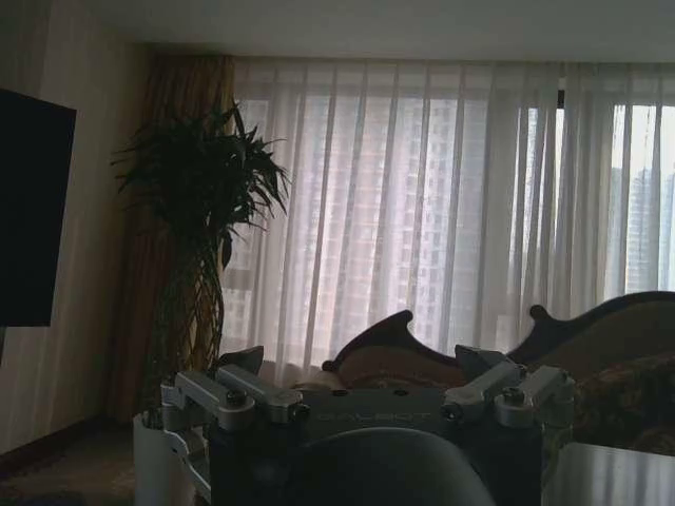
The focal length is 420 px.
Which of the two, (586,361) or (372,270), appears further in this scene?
(372,270)

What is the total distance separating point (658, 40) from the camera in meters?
1.955

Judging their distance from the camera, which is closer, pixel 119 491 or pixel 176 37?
pixel 119 491

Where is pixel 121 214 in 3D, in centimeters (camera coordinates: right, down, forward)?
(-127.8, -26.1, 244.2)

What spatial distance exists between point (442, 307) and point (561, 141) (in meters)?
1.175

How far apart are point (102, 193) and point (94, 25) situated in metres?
0.850

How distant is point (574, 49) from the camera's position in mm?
2093

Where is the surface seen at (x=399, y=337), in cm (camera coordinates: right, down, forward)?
(26.6, 34.5, 180.7)

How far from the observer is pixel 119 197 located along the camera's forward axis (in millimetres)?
2404

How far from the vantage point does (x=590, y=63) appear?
2.365 m

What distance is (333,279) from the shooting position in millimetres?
2464

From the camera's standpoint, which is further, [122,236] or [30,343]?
[122,236]

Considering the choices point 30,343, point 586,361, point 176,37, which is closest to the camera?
point 586,361

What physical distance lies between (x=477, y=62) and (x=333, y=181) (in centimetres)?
108.9

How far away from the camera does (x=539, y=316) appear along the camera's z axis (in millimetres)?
1744

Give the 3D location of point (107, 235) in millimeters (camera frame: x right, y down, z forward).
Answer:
(-1311, -131, 2345)

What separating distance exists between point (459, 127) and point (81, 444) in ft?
8.968

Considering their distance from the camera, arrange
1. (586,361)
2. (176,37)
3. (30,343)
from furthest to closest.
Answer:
(176,37), (30,343), (586,361)

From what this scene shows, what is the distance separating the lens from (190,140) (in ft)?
5.570

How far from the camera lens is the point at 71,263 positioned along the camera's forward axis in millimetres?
2114

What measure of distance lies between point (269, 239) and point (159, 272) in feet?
2.192

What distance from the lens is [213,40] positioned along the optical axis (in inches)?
90.41

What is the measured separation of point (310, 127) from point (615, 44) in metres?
1.640
